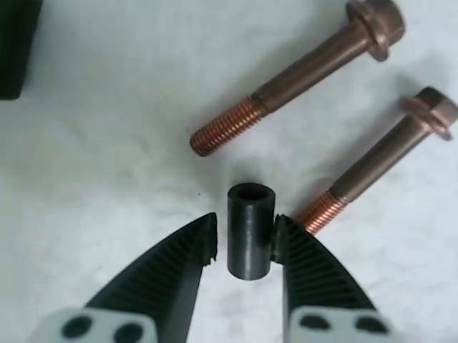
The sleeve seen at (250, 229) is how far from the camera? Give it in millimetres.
116 millimetres.
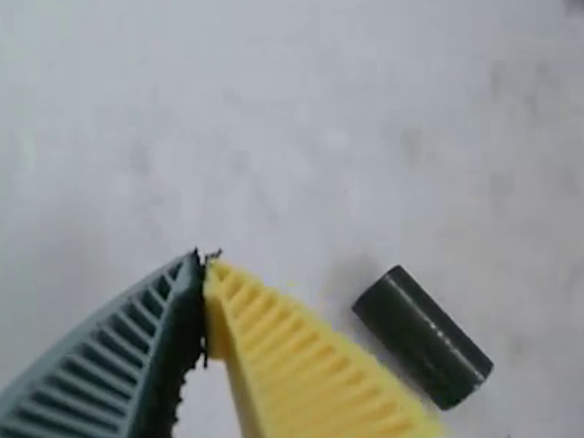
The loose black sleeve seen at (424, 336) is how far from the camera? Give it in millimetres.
160 millimetres.
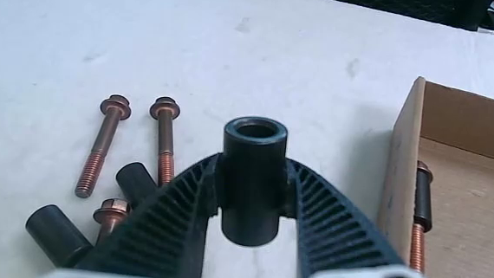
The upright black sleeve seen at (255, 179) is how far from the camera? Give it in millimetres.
118 millimetres.
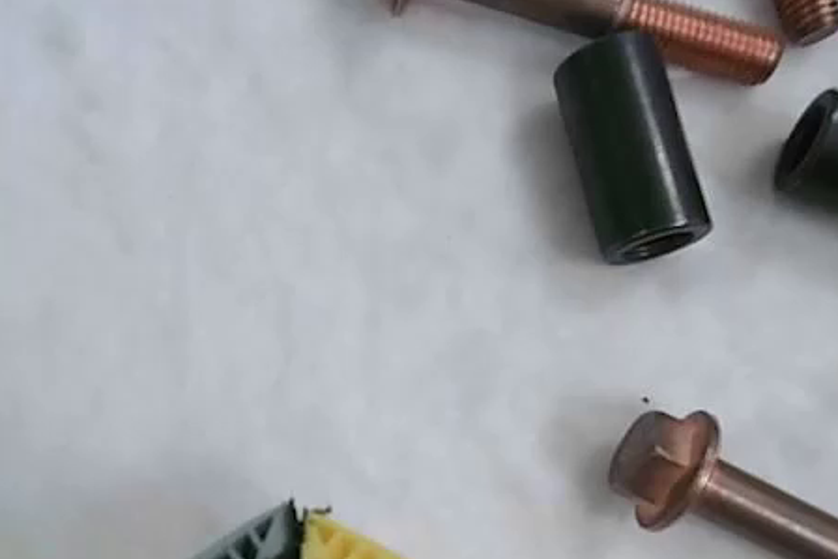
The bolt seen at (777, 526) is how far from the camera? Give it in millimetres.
124 millimetres.
